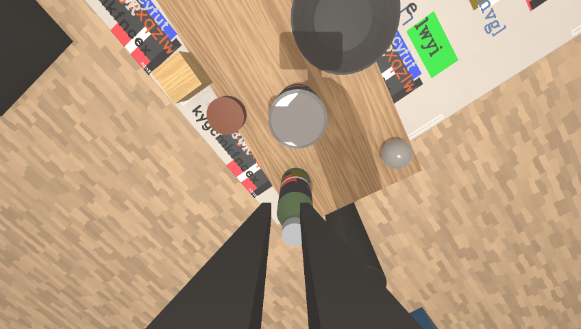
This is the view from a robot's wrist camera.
<question>camera to pixel column 384, row 127 longer than camera to the can seen at column 297, row 117? Return a boolean.</question>
<answer>true</answer>
<question>camera to the cylinder seen at column 226, row 114 longer than camera to the bottle seen at column 290, row 203? Return a boolean.</question>
<answer>true</answer>
<question>camera to the cube seen at column 181, row 77 longer than camera to pixel column 173, row 161? Return a boolean.</question>
<answer>false</answer>
